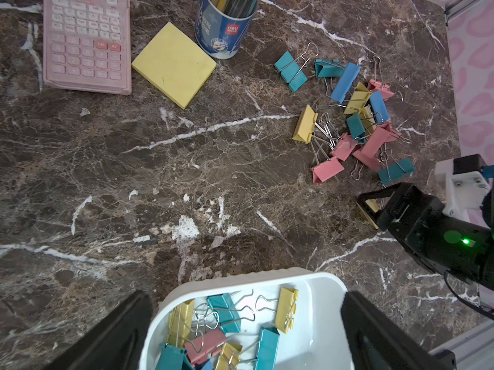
**Would the pink calculator at (87, 45) survive a crop that discards everything to the right of the gripper?**
yes

**If you removed whichever of the pink calculator at (87, 45) or the pencil tube at (226, 29) is further right in the image, which would remain?**
the pink calculator

